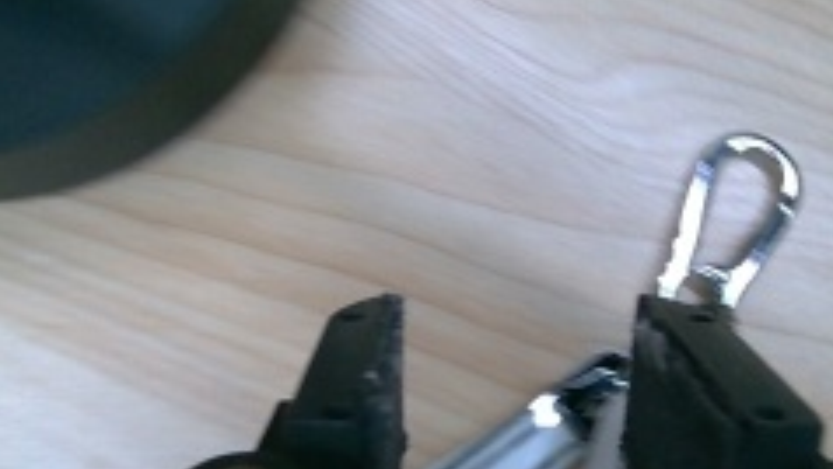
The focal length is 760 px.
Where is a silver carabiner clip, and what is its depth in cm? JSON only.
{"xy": [715, 281], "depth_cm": 16.1}
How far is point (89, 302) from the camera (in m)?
0.158
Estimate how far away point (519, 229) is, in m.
0.161
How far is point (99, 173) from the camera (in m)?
0.155
